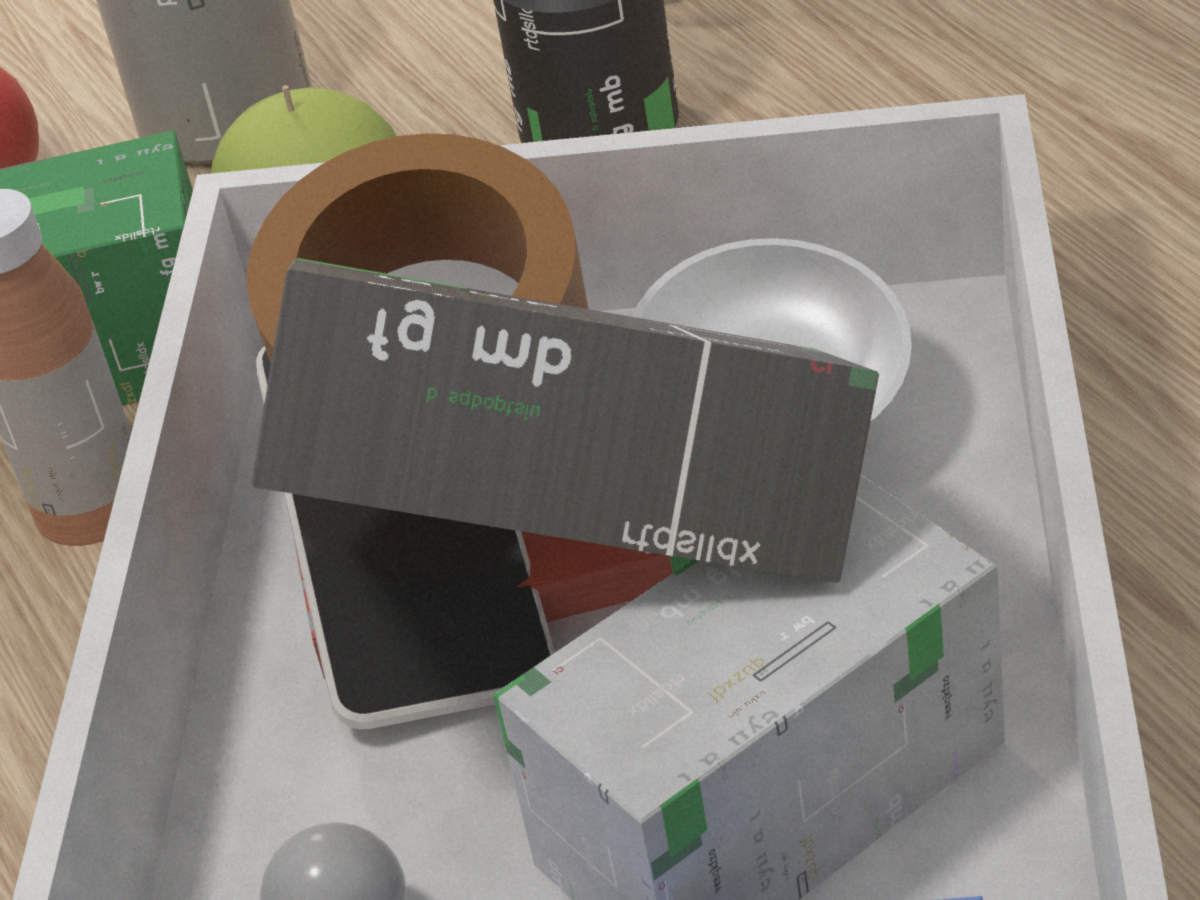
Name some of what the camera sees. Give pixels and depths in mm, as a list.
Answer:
- box (759, 718): 668 mm

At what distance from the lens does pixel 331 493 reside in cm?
67.7

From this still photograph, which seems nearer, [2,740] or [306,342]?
[306,342]

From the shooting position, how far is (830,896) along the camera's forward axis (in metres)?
0.715

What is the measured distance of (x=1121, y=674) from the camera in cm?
66.8

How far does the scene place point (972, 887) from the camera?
2.333 feet

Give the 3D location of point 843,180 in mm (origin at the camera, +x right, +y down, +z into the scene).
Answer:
(87, -97, 890)

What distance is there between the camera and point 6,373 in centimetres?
82.6

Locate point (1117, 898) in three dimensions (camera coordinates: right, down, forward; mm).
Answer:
(134, 116, 642)

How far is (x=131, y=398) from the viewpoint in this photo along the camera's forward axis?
0.932m

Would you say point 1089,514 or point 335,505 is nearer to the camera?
point 1089,514

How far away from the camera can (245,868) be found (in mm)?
753

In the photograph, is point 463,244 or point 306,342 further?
point 463,244

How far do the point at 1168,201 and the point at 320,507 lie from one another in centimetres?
35.1

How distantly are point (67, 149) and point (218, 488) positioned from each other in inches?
10.65

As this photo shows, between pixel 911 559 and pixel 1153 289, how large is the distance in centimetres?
24.5

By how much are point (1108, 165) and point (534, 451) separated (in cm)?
37.0

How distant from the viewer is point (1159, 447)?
841 mm
